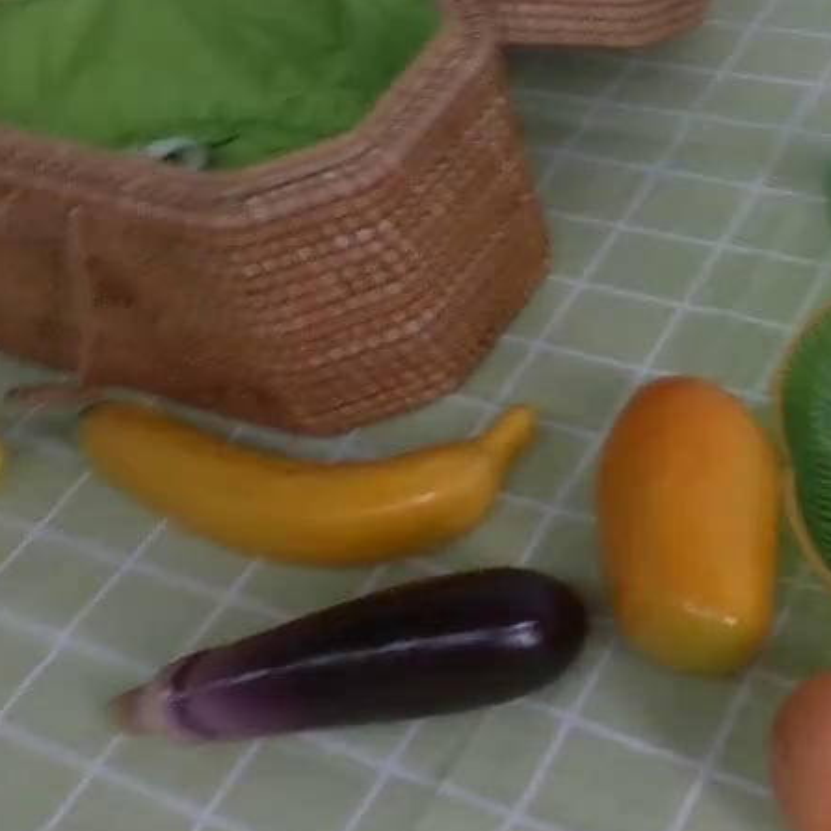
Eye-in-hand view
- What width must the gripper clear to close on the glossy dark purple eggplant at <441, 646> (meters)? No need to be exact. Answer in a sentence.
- The physical width of the glossy dark purple eggplant at <441, 646> comes out to 0.04 m.
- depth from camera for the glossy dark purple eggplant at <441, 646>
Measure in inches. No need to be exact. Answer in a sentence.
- The camera is separated from the glossy dark purple eggplant at <441, 646> by 21 in.
